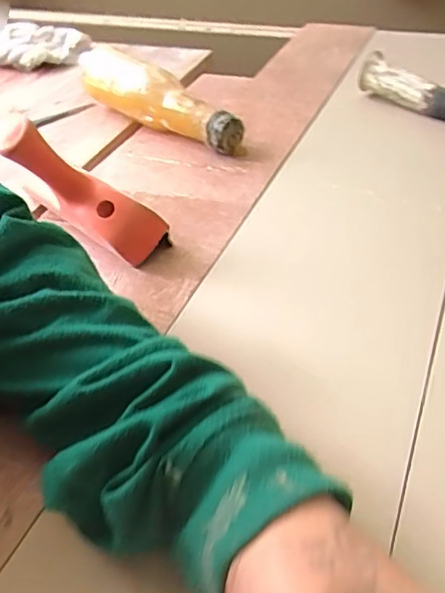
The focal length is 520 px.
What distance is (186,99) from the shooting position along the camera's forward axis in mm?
477

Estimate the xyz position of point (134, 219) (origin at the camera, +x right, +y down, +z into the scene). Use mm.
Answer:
(-55, -48, 352)

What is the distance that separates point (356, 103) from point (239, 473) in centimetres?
46.0

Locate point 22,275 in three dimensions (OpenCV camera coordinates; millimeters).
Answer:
(-83, -8, 232)

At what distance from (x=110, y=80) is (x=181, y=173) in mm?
137

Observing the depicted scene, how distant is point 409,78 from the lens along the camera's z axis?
48.8 centimetres

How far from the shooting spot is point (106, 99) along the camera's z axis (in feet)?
1.790

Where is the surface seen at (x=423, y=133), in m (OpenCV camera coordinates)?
(0.179, -0.143, 0.470)

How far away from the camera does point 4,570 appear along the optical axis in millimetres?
212

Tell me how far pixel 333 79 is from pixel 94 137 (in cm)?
25.6

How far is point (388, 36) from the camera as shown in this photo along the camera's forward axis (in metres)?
0.670

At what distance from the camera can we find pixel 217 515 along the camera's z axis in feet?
0.528

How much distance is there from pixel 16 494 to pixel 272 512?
5.60 inches

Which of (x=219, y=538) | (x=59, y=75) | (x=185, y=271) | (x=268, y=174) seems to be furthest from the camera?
(x=59, y=75)

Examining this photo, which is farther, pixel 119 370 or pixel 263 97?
pixel 263 97

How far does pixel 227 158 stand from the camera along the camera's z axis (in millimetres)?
463

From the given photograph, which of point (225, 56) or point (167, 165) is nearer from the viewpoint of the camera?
point (167, 165)

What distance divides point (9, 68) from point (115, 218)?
416mm

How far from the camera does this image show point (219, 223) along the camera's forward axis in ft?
1.298

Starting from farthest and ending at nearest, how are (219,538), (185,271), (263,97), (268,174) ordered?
1. (263,97)
2. (268,174)
3. (185,271)
4. (219,538)

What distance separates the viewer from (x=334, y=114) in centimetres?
52.0

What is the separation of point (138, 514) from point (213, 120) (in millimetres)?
355

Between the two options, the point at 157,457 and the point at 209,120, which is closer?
the point at 157,457
